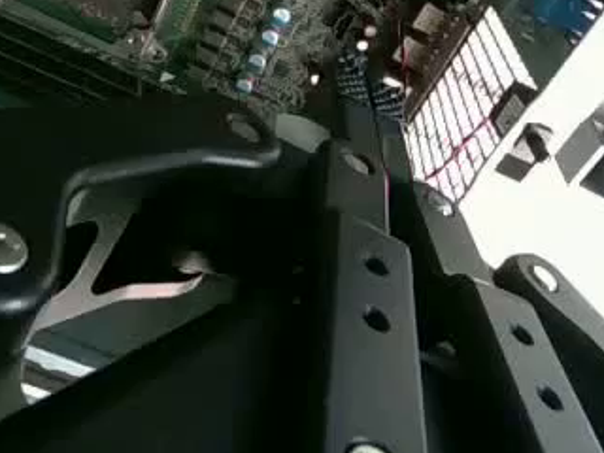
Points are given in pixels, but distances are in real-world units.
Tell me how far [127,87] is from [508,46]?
19.2 centimetres

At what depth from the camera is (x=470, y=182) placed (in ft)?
0.756

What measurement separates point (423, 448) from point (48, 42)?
336 millimetres

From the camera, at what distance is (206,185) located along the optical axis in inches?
4.23

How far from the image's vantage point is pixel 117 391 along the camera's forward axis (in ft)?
0.230

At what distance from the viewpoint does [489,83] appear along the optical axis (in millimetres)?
276

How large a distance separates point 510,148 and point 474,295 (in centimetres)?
12.8

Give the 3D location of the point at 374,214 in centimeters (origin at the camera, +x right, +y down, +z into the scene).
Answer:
(1.1, -0.2, 11.1)

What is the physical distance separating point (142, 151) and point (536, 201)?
1.214 ft

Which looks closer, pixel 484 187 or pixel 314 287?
pixel 314 287

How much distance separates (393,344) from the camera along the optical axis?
0.268ft

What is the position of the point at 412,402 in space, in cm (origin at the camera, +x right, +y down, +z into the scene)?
(1.1, 1.7, 7.5)

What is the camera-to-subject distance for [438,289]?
10.7 cm

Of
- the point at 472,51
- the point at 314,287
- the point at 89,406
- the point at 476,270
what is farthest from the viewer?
the point at 472,51

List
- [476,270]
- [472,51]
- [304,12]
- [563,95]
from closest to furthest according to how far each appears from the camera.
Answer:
[476,270] < [563,95] < [472,51] < [304,12]

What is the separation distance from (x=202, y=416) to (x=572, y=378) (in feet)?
0.191

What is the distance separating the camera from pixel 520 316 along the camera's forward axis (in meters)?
0.100

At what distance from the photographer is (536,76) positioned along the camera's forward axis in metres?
0.240

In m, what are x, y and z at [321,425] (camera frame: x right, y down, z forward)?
(0.002, 0.017, 0.067)

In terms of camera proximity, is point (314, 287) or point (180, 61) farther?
point (180, 61)

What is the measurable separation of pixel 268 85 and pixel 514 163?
0.582 ft

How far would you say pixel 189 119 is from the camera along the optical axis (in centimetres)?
10.9

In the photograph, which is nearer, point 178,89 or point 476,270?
point 476,270
